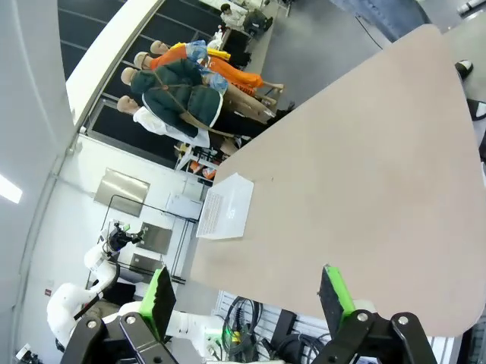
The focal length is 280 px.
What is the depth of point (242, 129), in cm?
246.0
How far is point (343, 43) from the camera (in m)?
2.357
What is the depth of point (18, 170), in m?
2.354
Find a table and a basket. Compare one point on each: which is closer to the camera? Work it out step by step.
Table: at (364, 183), depth ≈ 49.8 cm
Basket: at (225, 207), depth ≈ 109.5 cm
Compare the depths: 49.8 < 109.5
Closer: table
